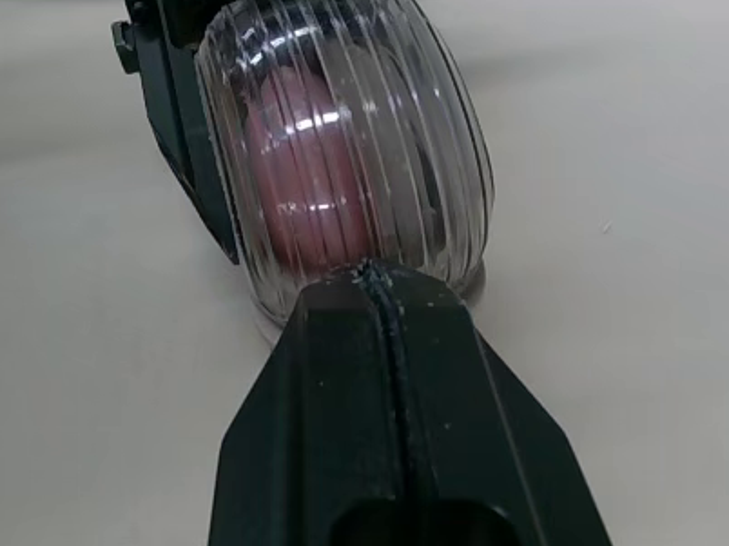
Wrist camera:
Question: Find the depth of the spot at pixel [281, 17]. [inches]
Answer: Around 4.9 inches.

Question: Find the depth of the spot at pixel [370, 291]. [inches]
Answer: Around 3.2 inches.

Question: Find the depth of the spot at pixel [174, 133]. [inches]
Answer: Around 6.4 inches.

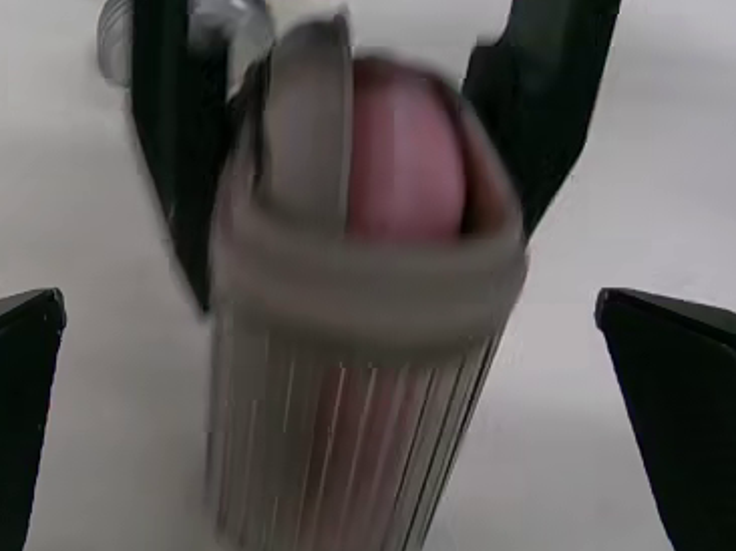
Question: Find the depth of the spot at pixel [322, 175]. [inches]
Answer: Around 3.9 inches.

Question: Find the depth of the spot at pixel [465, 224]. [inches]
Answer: Around 4.1 inches.

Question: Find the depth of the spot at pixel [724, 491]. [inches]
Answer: Around 3.1 inches.

